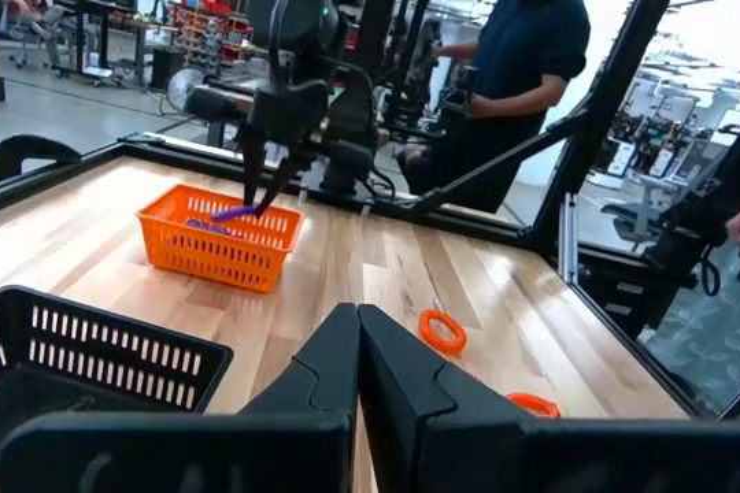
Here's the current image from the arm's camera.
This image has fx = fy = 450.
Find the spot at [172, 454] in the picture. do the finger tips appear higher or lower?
higher
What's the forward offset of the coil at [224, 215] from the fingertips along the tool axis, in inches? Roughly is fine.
14
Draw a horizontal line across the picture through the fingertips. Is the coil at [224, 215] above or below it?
above
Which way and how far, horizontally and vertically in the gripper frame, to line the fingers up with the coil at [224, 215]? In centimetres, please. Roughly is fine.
left 12; down 7
